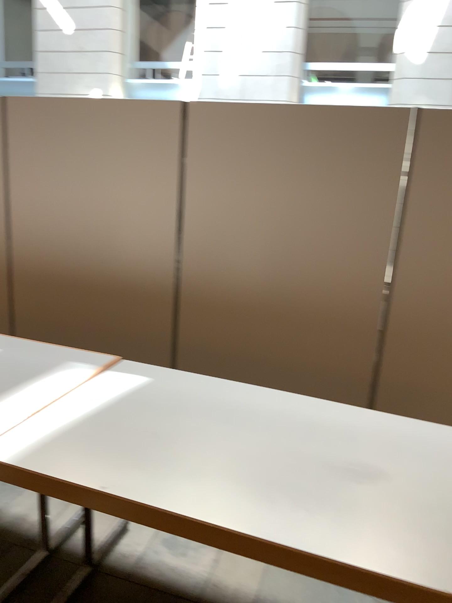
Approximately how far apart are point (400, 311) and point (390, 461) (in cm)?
132

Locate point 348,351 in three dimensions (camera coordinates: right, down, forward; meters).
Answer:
(0.70, 0.32, 2.84)

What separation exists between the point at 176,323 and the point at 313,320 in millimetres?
850

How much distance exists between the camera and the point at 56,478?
137cm

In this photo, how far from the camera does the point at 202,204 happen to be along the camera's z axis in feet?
9.56

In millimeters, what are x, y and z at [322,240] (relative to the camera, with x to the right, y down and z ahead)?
(536, -300, 2754)

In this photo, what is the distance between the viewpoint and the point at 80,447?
4.97 feet

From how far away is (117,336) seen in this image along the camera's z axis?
3.28m

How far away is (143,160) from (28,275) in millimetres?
1164

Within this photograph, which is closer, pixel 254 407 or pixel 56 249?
pixel 254 407

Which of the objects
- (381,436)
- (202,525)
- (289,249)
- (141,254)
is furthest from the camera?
(141,254)

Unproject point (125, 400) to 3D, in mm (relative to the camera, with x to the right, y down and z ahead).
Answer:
(-368, 387, 1839)

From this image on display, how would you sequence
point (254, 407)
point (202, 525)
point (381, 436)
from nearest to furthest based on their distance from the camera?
point (202, 525), point (381, 436), point (254, 407)

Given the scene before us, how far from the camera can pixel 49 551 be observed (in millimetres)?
2156

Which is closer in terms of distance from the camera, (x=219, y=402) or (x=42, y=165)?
(x=219, y=402)

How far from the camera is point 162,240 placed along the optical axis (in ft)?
9.95

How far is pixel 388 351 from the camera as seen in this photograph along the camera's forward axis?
277cm

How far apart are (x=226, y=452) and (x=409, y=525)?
0.55 metres

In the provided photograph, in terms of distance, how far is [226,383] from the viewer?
6.74 feet

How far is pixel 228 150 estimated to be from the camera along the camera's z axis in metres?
2.81

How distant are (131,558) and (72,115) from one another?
96.5 inches

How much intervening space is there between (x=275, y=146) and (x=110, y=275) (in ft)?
4.28

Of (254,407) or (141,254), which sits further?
(141,254)
